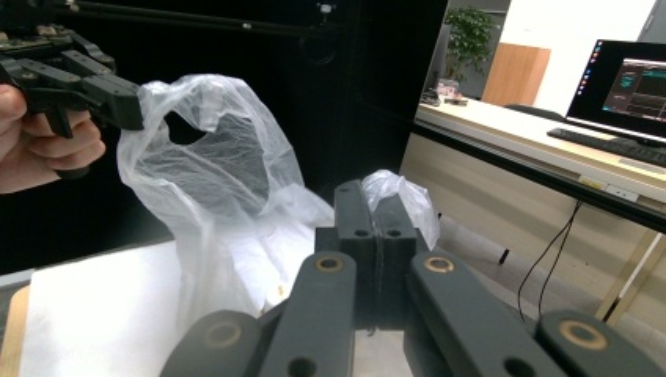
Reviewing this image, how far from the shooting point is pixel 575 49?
3407 mm

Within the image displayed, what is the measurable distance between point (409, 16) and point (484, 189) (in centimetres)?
81.2

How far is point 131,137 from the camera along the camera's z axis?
0.209 m

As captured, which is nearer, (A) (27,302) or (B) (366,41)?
(A) (27,302)

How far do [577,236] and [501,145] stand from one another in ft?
1.468

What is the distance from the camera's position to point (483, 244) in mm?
1970

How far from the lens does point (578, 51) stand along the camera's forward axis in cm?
339.5

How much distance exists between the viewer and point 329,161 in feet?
5.815

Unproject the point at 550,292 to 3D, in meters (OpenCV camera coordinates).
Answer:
(1.006, 0.484, 1.563)

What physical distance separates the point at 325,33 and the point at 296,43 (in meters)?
0.139

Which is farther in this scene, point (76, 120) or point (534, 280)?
point (534, 280)

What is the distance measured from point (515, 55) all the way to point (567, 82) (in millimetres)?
593

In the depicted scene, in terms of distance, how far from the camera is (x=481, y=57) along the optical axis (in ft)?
13.454

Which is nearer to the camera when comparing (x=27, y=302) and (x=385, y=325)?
(x=385, y=325)

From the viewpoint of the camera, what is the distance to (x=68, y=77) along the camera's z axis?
0.203m

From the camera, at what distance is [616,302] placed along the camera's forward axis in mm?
1271

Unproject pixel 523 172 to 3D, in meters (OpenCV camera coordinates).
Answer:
(0.589, -0.049, 1.046)
